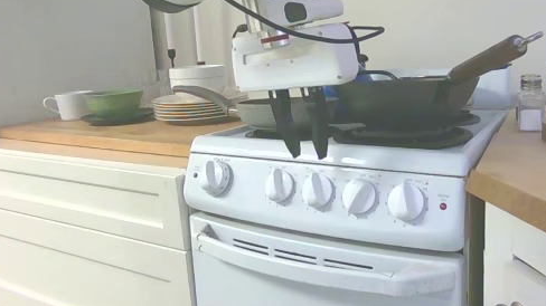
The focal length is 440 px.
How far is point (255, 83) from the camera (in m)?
0.615
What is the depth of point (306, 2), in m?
0.516
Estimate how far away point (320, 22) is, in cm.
51.7
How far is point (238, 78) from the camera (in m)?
0.635
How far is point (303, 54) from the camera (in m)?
0.548
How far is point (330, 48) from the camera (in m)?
0.512
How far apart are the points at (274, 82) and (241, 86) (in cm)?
7.1
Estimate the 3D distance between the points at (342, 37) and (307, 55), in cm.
5.1
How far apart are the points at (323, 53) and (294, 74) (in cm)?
5.8
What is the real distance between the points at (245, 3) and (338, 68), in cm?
14.8
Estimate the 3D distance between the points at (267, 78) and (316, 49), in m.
0.096
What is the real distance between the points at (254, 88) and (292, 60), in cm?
9.0
